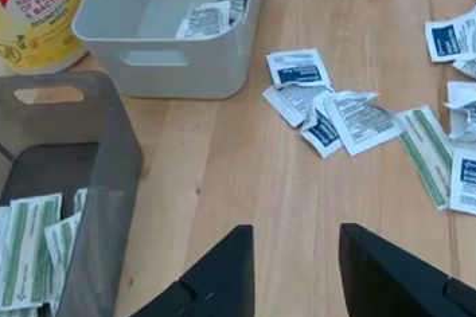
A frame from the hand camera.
Planning a pinch grasp on the white packet at 366,125: how wide is it? Report lengths in cm. Just the number.

3.8

To pick up the green-striped packet at 424,137, how wide is it across? Report lengths in cm. Just the number.

3.2

For this image, determine the depth of the green-striped packet at 424,137. Report lengths in cm. Just the number.

34.2

